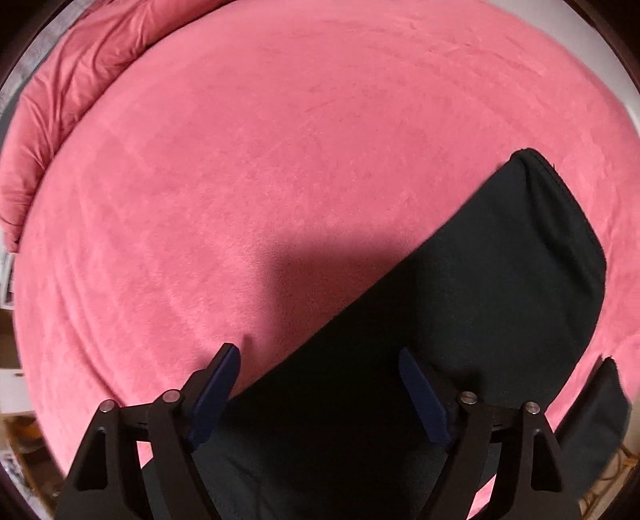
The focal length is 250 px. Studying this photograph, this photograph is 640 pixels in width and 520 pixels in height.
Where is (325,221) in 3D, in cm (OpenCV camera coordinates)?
(0.3, -3.2, 13.5)

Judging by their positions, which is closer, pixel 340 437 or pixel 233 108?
pixel 340 437

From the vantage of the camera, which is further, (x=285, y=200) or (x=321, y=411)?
(x=285, y=200)

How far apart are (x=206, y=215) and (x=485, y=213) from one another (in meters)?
0.18

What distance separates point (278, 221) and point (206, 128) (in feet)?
0.41

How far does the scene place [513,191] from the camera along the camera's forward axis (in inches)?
4.64

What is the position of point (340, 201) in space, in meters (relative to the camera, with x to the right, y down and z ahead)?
(0.012, -0.045, 0.136)

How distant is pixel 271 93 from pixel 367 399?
0.23 metres

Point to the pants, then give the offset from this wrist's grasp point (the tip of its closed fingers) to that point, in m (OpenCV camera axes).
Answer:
(499, 280), offset (0.101, -0.036, -0.017)

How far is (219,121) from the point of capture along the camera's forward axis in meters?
0.17

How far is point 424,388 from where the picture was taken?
85 millimetres

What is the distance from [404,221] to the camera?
129mm

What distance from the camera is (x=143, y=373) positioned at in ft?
0.45

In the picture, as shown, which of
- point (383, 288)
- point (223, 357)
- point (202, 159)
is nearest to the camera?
point (223, 357)

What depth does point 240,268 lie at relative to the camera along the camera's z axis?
0.454 ft

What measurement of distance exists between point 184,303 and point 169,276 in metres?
0.02

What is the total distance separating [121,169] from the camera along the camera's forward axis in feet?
0.58

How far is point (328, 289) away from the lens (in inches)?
5.08
